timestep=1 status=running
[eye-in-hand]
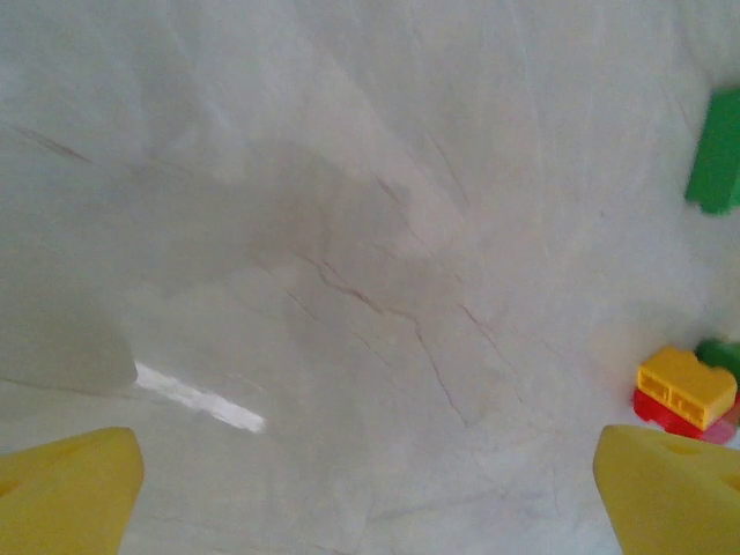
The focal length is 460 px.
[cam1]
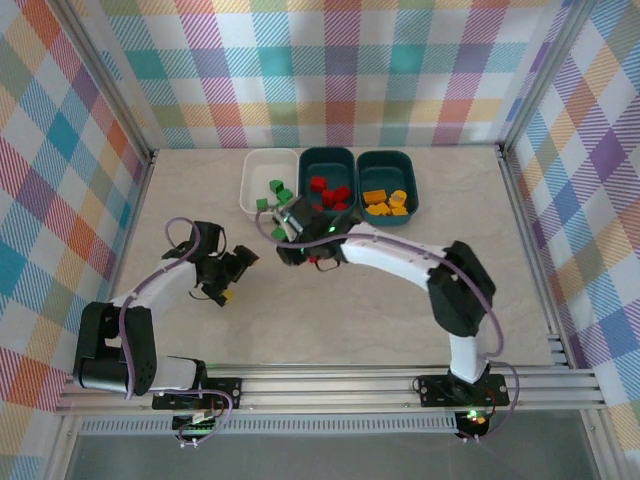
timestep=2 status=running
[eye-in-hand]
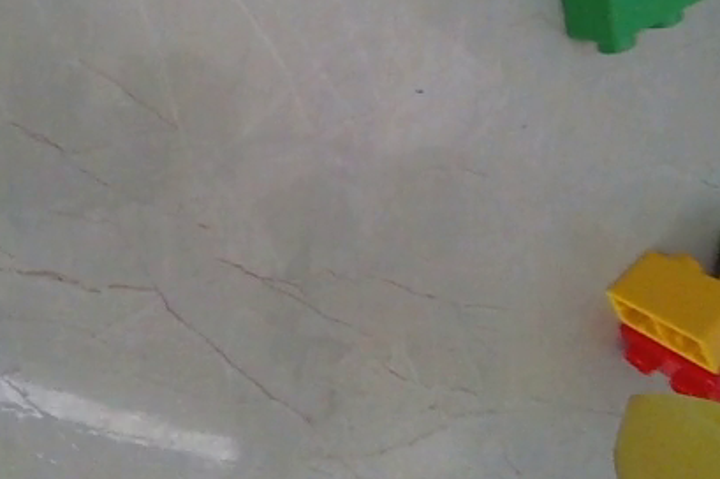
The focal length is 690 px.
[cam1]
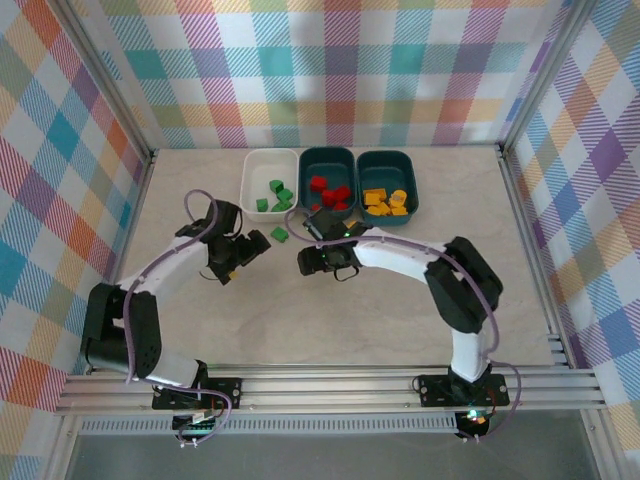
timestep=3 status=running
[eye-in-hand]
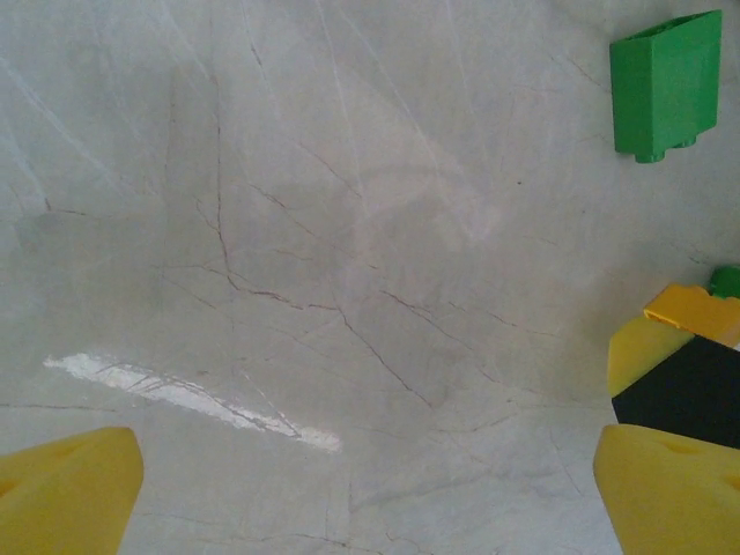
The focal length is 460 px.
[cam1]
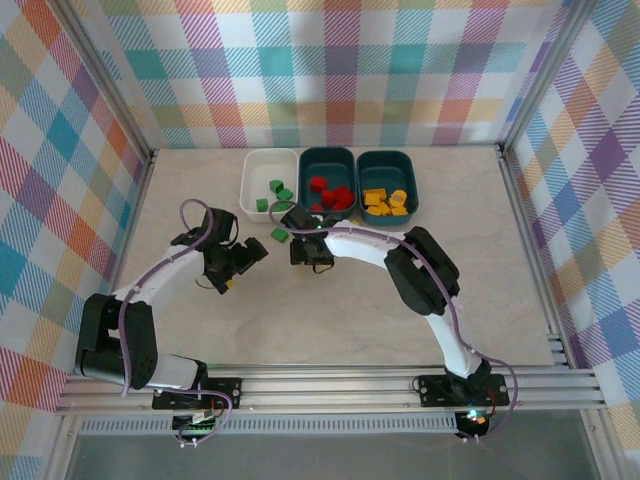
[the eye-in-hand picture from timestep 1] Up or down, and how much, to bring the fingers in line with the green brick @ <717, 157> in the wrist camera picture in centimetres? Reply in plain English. From the hand camera's perspective, the green brick @ <717, 157> is offset from the gripper centerline by 4.2 cm up.
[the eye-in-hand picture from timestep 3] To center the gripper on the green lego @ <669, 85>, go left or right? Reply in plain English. To reach the green lego @ <669, 85>, the hand has to go right.
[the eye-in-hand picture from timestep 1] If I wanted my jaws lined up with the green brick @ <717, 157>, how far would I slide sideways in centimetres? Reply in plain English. Measured sideways from the fingers, the position of the green brick @ <717, 157> is 12.2 cm right.
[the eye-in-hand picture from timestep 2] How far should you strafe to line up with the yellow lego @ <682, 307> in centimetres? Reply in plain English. For the fingers to line up with the yellow lego @ <682, 307>, the hand should shift 11.5 cm right.
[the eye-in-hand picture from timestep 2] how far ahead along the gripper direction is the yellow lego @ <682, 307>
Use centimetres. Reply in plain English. Along the gripper's pointing direction, the yellow lego @ <682, 307> lies ahead of the fingertips by 8.6 cm.
